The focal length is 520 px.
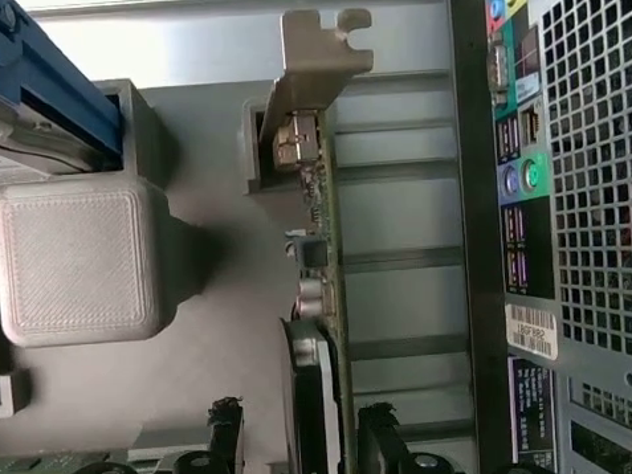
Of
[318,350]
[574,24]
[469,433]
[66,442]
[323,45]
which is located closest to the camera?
[323,45]

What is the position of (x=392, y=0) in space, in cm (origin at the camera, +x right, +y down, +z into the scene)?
(3.4, -10.6, 24.2)

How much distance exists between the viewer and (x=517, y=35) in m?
0.205

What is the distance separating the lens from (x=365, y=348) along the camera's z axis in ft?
0.779

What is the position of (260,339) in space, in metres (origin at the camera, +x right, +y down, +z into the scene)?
(-0.025, 0.046, 0.228)

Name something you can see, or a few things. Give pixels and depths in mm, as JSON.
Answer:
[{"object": "gpu", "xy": [317, 339], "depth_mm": 157}, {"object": "silvery bracket", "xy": [317, 58], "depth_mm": 111}, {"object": "grey block", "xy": [82, 260], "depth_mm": 85}]

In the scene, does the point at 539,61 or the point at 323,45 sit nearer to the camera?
the point at 323,45

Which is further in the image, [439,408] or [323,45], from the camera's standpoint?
[439,408]

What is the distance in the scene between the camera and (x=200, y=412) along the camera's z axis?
0.223 meters

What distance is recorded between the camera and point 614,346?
0.160 m

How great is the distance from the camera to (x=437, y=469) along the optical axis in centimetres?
10.3

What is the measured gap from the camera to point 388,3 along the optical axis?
0.794 feet

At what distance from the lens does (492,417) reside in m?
0.226

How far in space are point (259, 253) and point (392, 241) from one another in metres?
0.061

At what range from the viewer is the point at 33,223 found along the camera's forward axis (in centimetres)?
8.5

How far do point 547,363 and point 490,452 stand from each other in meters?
0.056

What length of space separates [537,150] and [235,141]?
121mm

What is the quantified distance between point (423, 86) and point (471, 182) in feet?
0.166
